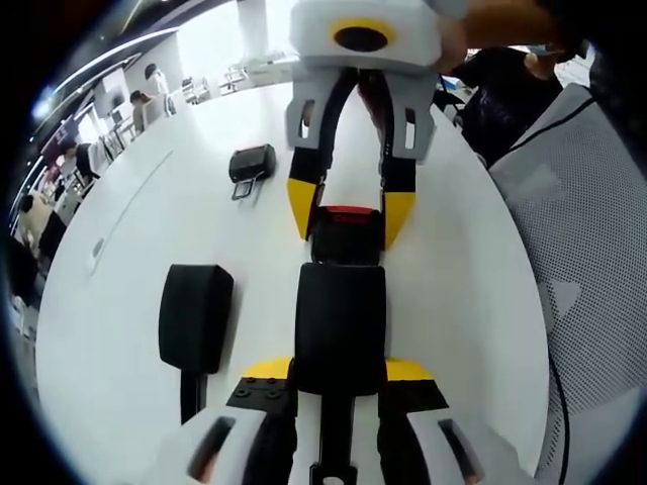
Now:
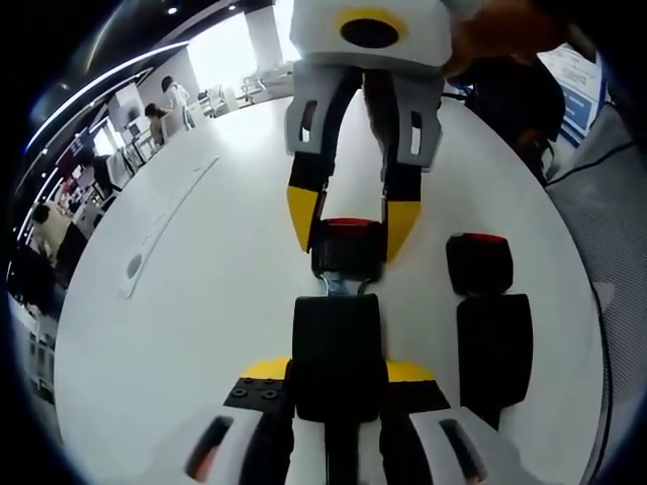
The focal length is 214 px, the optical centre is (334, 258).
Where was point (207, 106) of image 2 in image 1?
[190, 93]
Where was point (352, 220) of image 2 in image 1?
moved
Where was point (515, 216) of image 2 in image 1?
[432, 190]
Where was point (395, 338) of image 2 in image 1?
[249, 299]
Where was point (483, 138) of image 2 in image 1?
hidden
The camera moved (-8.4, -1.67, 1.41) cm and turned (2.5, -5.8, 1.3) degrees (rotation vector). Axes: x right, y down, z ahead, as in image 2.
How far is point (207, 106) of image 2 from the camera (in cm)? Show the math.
Same point in image 1: (190, 93)
Lens distortion: too large to triangulate
Estimated depth ≈ 283.7 cm
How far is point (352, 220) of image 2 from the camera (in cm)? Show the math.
Same point in image 1: it moved, so can't triangulate
Estimated depth ≈ 15.0 cm
